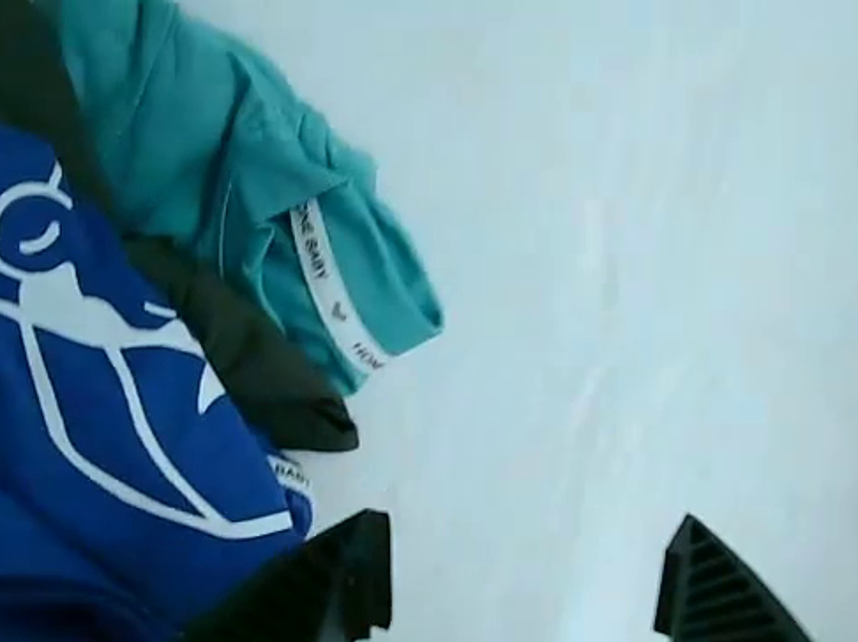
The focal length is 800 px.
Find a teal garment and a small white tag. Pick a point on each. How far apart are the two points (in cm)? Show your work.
Teal garment: pixel (214, 157), depth ≈ 22.4 cm
Small white tag: pixel (332, 300), depth ≈ 22.4 cm
Gap across the image ≈ 5.1 cm
Depth gap = 22.4 - 22.4 = 0.0 cm
Distance = sqrt(gap across the image^2 + depth gap^2) = sqrt(5.1^2 + 0.0^2) = 5.1 cm
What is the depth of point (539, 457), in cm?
24.7
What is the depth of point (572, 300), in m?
0.240
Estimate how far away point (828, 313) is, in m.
0.236
